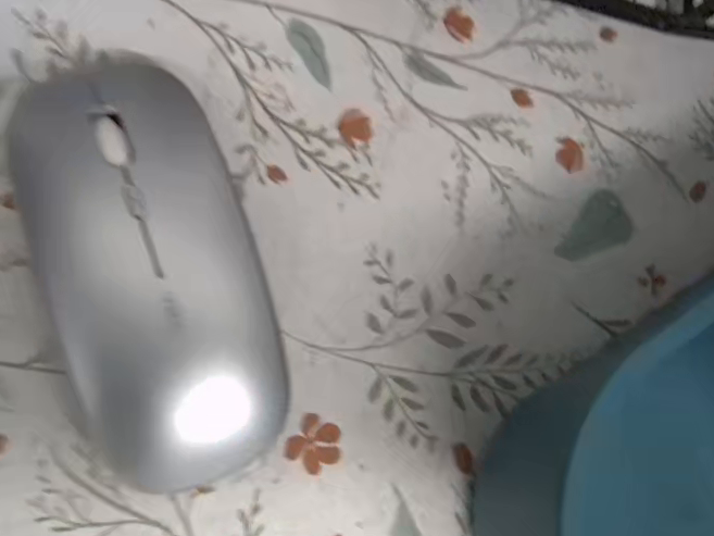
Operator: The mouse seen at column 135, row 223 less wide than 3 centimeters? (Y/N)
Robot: N
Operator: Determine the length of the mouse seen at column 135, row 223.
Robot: Estimated 10.8 centimeters.
